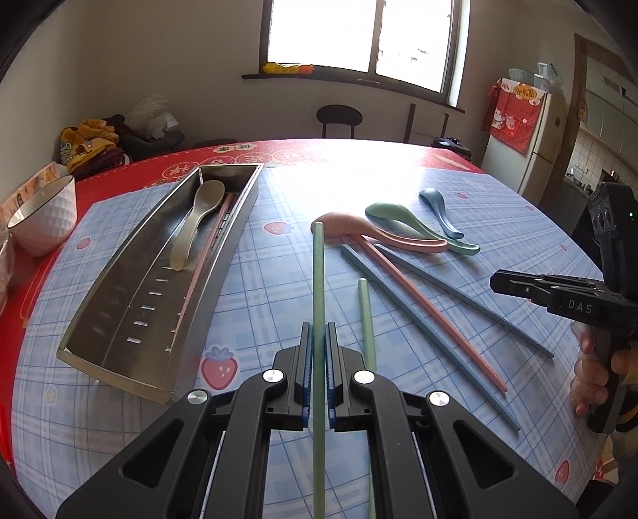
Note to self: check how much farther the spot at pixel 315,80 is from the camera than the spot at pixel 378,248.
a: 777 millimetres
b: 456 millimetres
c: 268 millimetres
a: 777 millimetres

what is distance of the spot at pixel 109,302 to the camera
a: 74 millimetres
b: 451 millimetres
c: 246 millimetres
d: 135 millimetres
d: 135 millimetres

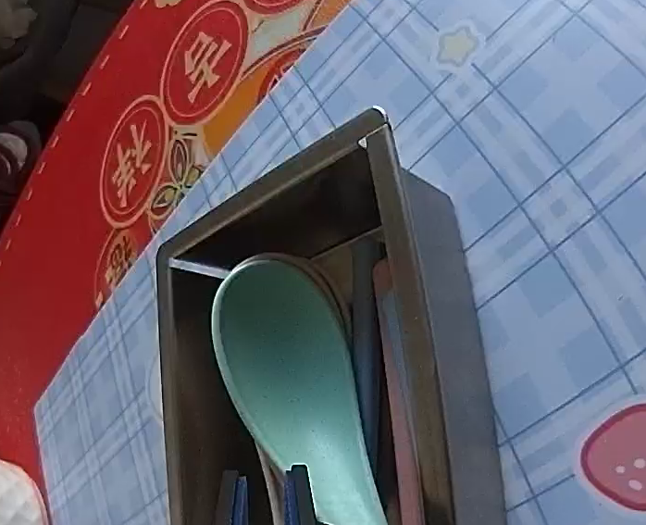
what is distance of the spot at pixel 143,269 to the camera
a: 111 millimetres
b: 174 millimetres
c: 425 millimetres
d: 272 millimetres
d: 272 millimetres

